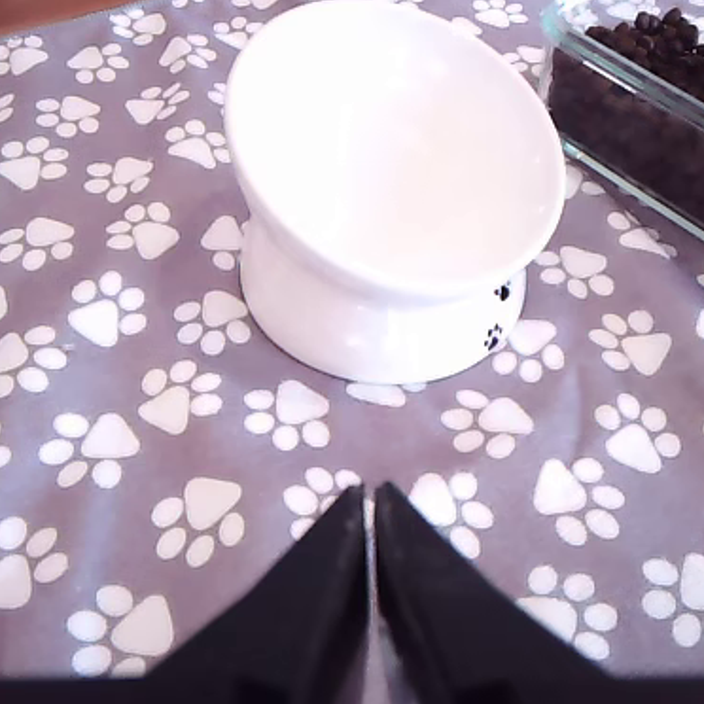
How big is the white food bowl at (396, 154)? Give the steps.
True size ≈ 14.8 cm
Edges: (379, 2), (419, 380)
Size in pixels = √((419 − 379)² + (380 − 2)²) = 380 px
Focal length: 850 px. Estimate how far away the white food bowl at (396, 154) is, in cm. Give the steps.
Distance = focal length × true size ÷ size in pixels = 850 × 14.8 ÷ 380 = 33.1 cm
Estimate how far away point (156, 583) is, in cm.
26.8
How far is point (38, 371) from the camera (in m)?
0.317
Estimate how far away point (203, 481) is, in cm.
29.2
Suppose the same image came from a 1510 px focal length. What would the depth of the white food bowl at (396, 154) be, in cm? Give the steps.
Distance = focal length × true size ÷ size in pixels = 1510 × 14.8 ÷ 380 = 58.8 cm
